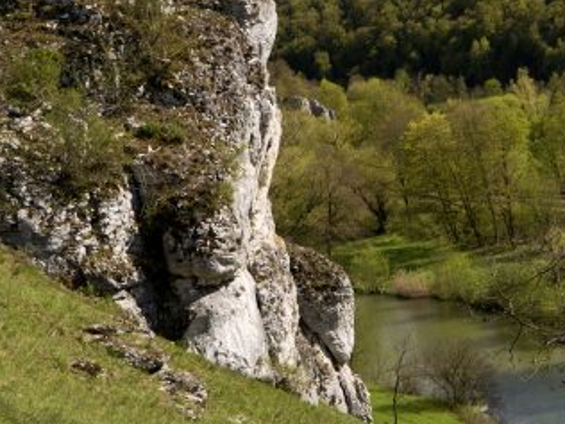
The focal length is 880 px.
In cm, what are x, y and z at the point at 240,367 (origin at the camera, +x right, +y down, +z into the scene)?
(-114, 431, 2489)

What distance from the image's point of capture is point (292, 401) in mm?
23427

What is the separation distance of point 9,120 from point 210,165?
6.33m

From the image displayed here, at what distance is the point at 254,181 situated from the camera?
31.2 meters

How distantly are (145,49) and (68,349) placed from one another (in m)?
14.5

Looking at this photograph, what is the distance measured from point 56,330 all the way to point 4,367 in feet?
11.8

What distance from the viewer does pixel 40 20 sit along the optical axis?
32403mm

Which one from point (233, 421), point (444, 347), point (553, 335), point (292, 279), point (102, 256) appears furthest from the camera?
point (444, 347)

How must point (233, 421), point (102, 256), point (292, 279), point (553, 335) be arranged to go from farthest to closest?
point (292, 279), point (102, 256), point (233, 421), point (553, 335)

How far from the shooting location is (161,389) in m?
19.6

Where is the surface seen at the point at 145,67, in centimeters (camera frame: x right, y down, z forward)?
(-471, -502, 3064)

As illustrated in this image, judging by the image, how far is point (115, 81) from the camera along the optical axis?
2978cm

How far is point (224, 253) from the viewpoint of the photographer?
25.7m

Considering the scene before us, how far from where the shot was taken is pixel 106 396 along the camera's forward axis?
17.6m

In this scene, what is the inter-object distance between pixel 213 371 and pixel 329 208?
1848 inches

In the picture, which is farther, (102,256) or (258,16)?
(258,16)

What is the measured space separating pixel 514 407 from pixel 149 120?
84.7 ft

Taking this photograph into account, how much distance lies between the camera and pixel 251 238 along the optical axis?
97.1 feet

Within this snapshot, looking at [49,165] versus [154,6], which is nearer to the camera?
[49,165]

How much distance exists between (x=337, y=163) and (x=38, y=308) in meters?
53.3

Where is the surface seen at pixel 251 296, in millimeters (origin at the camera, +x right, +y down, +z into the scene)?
(-929, 2548, 27141)

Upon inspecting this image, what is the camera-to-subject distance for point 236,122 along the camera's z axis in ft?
100

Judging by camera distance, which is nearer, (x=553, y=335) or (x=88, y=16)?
(x=553, y=335)
